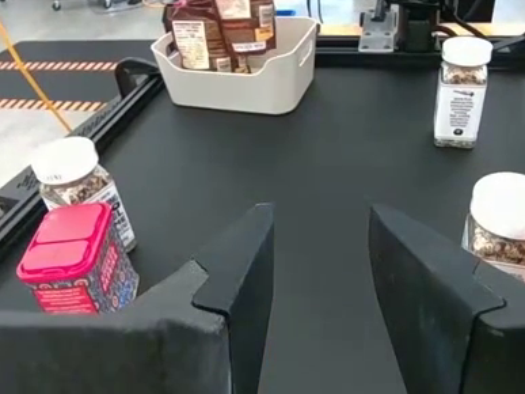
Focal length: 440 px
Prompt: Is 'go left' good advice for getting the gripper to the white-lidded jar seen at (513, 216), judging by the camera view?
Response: no

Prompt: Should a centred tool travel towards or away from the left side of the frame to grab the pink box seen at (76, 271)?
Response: towards

